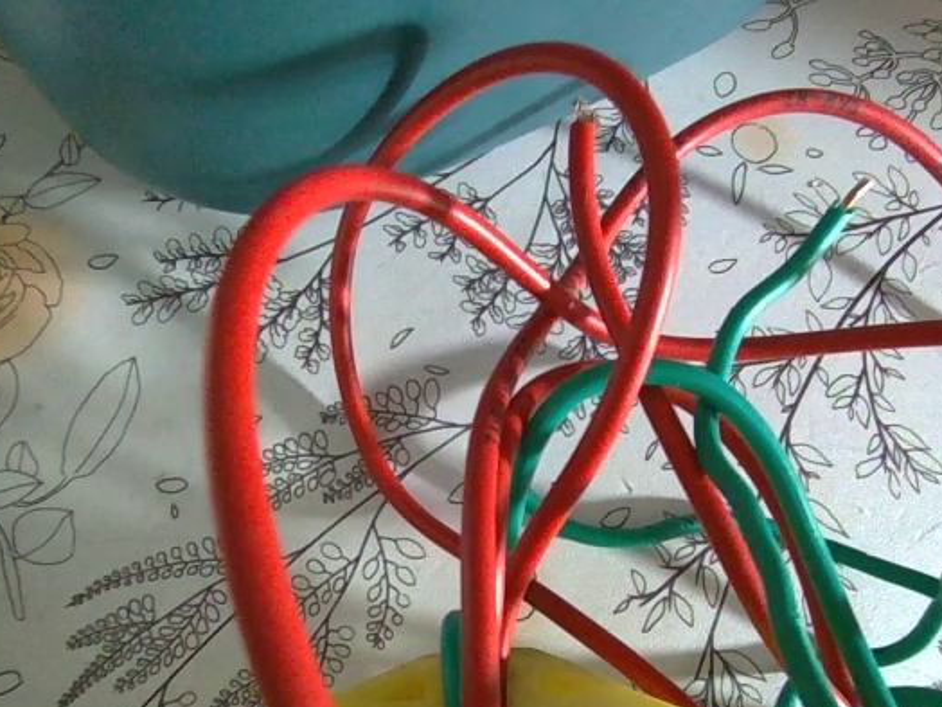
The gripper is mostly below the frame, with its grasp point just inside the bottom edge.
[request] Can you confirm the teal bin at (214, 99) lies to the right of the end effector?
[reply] No.
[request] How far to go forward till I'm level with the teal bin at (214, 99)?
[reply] 24 millimetres more.
